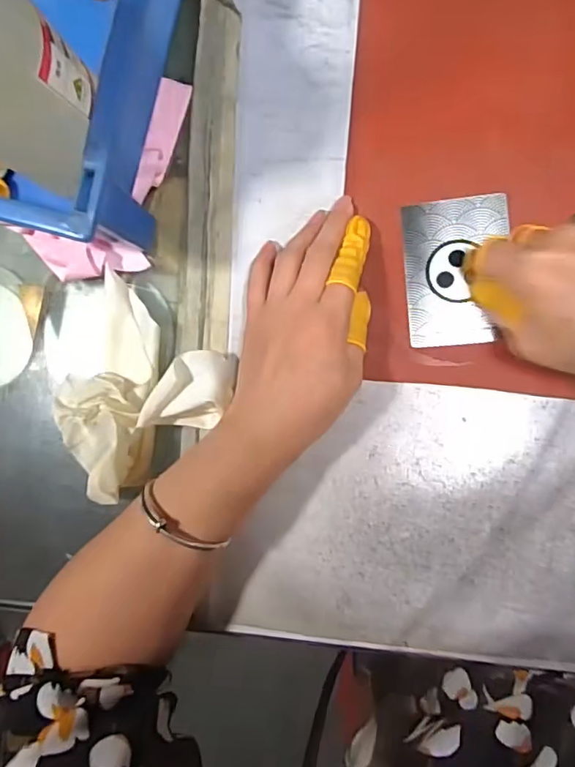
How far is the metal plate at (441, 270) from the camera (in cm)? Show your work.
Edge pixels: (455, 198), (455, 346)
Actual size ≈ 8.9 cm
Size in the image = 346 - 198 = 148 px
Focal length ≈ 540 px
Depth = focal length · actual size / size in the image = 540 · 8.9 / 148 = 32.5 cm
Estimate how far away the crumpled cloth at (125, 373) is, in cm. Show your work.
Edge pixels: (65, 297), (223, 412)
Actual size ≈ 12.6 cm
Size in the image = √((223 - 65)² + (412 - 297)²) = 195 px
Depth = focal length · actual size / size in the image = 540 · 12.6 / 195 = 34.9 cm
